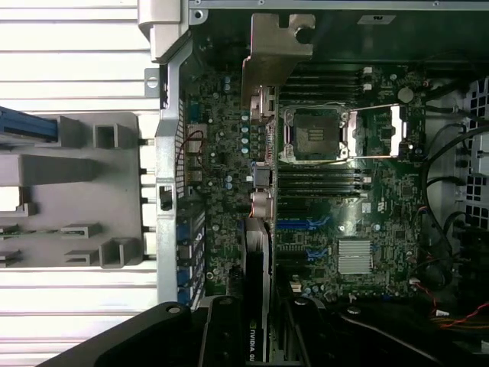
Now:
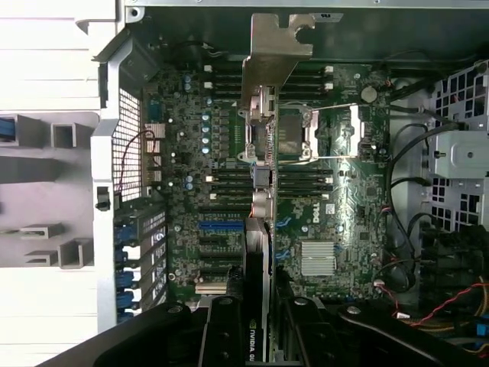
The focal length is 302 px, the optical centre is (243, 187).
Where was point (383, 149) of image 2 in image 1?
[418, 149]
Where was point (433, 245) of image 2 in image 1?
[474, 243]
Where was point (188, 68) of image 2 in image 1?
[227, 69]
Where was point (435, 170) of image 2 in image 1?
[479, 170]
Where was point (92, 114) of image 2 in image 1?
[129, 114]
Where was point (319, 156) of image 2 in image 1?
[357, 156]
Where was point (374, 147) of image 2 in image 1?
[410, 146]
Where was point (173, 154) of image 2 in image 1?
[212, 154]
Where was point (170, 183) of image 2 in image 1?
[210, 183]
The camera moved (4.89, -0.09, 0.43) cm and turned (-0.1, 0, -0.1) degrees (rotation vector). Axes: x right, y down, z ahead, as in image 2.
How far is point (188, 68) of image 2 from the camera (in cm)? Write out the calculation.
Match in image 1: (227, 69)
Lens distortion: small
Without the rotation = (227, 69) rotated by (0.1, 0, 0.1) degrees = (227, 68)
Disparity in x = 227 − 188 = 39 px
Pixels from centre = 227 − 243 = -16 px
Depth = (focal length × move right − pixels from centre × move ahead) ÷ disparity = (302 × 4.89 − (-16) × 0.43) ÷ 39 = (1476.78 − (-6.88)) ÷ 39 = 1483.66 ÷ 39 = 38.0 cm
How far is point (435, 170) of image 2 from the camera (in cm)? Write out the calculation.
Match in image 1: (479, 170)
Lens distortion: small
Without the rotation = (479, 170) rotated by (0.1, 0, 0.1) degrees = (479, 170)
Disparity in x = 479 − 435 = 44 px
Pixels from centre = 479 − 243 = 236 px
Depth = (focal length × move right − pixels from centre × move ahead) ÷ disparity = (302 × 4.89 − 236 × 0.43) ÷ 44 = (1476.78 − 101.48) ÷ 44 = 1375.3 ÷ 44 = 31.3 cm
